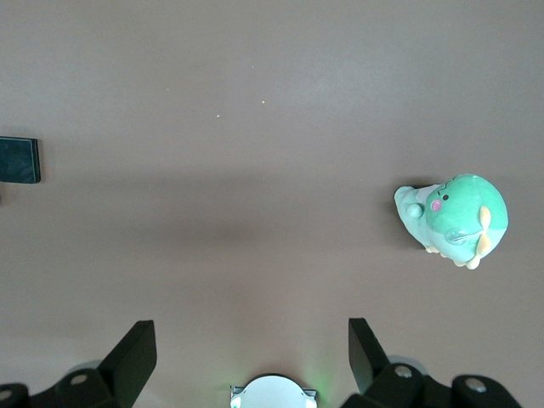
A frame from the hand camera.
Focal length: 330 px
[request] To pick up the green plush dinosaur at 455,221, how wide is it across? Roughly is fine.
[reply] 16 cm
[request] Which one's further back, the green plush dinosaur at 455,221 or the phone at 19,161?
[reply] the phone
